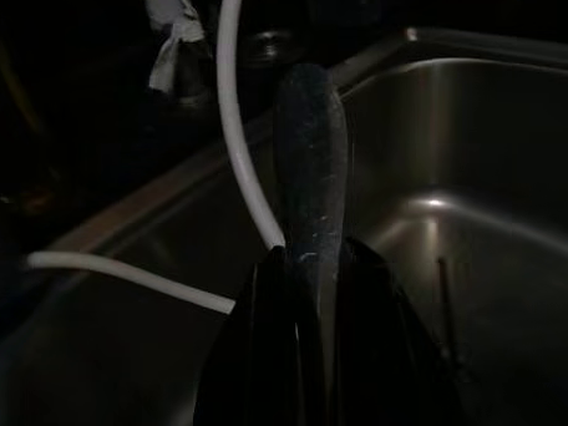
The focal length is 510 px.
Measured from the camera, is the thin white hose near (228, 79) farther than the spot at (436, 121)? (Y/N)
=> N
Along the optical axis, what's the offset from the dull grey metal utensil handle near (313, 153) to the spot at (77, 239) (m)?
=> 0.252 meters
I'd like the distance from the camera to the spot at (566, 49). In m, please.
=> 0.456 meters
